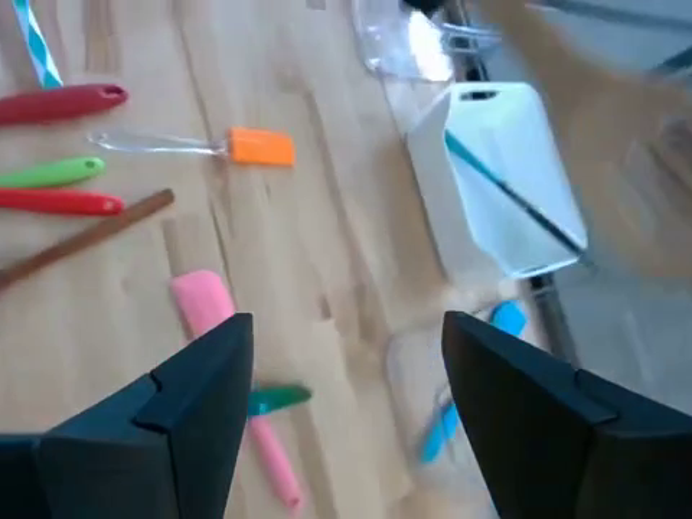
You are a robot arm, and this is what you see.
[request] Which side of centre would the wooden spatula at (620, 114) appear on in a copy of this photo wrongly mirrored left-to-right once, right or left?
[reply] left
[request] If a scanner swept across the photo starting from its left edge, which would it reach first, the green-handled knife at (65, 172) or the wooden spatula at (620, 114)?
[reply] the green-handled knife
